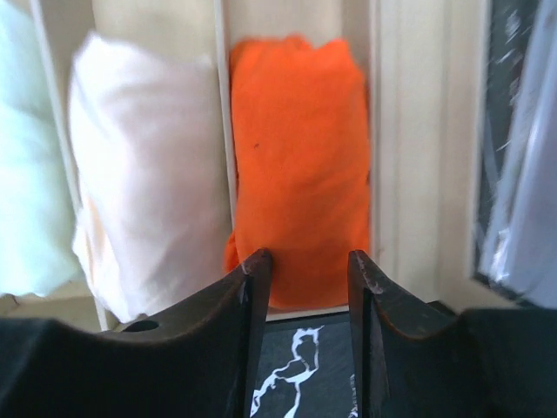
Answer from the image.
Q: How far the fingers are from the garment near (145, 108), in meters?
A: Distance is 0.086 meters.
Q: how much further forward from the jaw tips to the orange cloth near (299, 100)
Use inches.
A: 1.6 inches from the fingertips.
